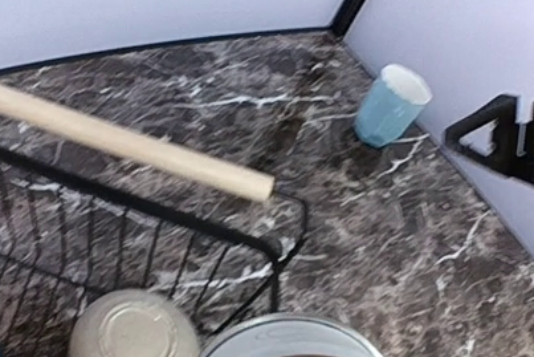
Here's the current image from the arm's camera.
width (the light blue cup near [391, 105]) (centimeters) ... 7.8
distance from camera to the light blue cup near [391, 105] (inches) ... 25.0
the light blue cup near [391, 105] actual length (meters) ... 0.133
